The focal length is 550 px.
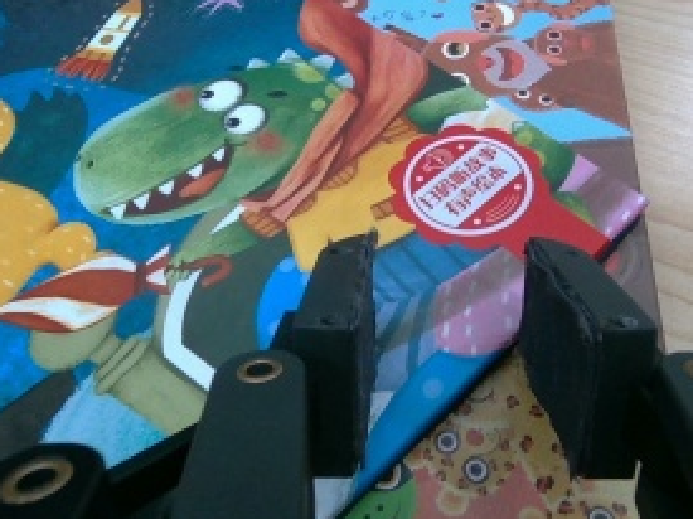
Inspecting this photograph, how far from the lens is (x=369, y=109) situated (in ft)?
0.481

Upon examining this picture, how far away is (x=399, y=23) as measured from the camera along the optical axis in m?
0.176

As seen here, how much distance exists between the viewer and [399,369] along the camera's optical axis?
0.100m

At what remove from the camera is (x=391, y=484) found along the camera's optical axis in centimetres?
10.4

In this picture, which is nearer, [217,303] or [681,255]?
[217,303]

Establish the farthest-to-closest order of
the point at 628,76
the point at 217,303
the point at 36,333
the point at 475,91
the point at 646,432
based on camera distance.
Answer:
the point at 628,76 → the point at 475,91 → the point at 36,333 → the point at 217,303 → the point at 646,432

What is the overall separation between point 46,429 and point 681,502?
95 mm

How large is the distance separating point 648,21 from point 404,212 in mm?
144

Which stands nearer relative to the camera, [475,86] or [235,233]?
[235,233]

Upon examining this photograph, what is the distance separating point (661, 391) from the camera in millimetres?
62

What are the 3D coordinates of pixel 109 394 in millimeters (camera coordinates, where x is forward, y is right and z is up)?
(104, -42, -24)

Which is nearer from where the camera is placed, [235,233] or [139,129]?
[235,233]

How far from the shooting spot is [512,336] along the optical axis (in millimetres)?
94

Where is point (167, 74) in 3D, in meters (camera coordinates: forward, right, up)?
(0.165, -0.052, 0.054)

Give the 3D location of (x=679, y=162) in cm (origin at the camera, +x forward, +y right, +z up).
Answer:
(15.5, 10.1, 2.9)

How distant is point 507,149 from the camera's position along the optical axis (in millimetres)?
133

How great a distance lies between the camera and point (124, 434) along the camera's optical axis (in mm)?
92

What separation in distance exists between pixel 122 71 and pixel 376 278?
11.5 cm

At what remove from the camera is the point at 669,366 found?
6.4cm

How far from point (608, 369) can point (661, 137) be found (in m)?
0.127

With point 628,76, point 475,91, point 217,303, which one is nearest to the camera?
point 217,303

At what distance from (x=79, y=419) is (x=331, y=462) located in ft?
0.159

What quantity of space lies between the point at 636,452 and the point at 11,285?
0.429 feet
